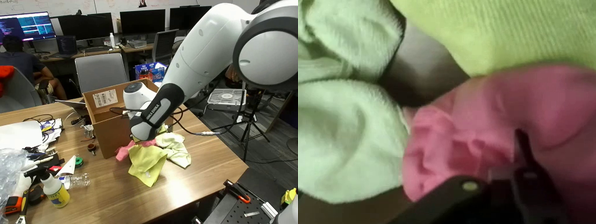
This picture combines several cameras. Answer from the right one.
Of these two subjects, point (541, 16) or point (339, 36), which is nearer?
point (541, 16)

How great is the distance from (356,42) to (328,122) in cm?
5.9

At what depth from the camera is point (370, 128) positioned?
322 mm

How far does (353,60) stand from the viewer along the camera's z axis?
311mm

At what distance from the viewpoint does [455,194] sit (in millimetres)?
116

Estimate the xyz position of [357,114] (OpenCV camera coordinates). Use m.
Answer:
(-0.065, 0.002, 0.316)

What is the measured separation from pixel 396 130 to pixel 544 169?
0.20 meters

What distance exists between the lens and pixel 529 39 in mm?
169

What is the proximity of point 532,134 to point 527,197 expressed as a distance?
3.7 centimetres

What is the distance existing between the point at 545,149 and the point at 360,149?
21.0 cm

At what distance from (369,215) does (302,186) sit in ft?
0.19

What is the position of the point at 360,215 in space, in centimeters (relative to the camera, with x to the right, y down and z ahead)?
(-6.9, 8.2, 34.8)

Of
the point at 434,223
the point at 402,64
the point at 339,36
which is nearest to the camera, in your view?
the point at 434,223

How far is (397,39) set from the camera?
30.8 centimetres

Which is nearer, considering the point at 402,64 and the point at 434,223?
the point at 434,223

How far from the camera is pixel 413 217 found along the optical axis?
0.11 meters

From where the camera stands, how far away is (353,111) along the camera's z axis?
0.31m

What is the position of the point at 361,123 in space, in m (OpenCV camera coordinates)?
(-0.063, 0.008, 0.319)

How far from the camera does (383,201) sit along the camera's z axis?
359 millimetres

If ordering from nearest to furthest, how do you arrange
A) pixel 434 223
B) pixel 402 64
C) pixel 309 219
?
1. pixel 434 223
2. pixel 402 64
3. pixel 309 219

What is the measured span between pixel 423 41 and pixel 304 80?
88mm

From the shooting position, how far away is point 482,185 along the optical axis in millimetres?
120

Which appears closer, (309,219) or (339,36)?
(339,36)
